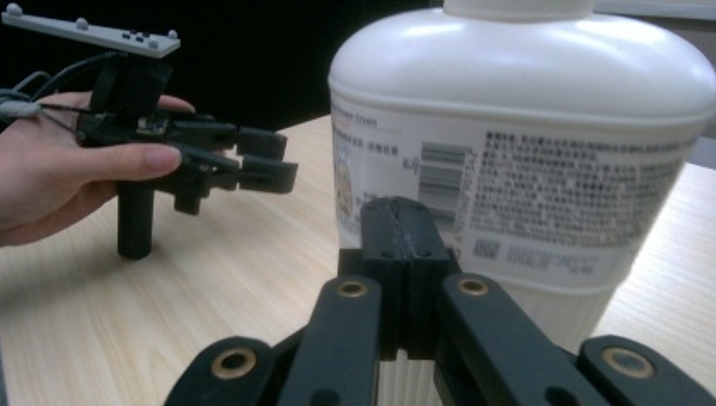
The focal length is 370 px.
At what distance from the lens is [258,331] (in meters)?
0.231

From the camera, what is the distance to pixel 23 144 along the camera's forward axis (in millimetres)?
208

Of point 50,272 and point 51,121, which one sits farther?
point 50,272

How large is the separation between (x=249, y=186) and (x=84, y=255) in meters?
0.155

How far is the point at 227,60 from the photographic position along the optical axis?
122.5cm

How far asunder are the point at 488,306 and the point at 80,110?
26.1cm

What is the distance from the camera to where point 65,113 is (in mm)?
228

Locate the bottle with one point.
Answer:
(525, 161)

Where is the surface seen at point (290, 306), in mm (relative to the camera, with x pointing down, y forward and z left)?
(69, 249, 45)

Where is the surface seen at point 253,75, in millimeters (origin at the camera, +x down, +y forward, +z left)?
(-451, 1310, 372)

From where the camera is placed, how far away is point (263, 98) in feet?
4.517

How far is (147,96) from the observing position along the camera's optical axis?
23.8cm

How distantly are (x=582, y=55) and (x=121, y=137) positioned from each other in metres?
0.239

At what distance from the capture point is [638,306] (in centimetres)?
25.3

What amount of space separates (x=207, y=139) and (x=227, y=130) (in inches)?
0.74

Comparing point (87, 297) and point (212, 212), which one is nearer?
point (87, 297)

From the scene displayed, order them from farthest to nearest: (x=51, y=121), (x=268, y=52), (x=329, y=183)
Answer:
(x=268, y=52) > (x=329, y=183) > (x=51, y=121)

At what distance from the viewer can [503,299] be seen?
68 mm
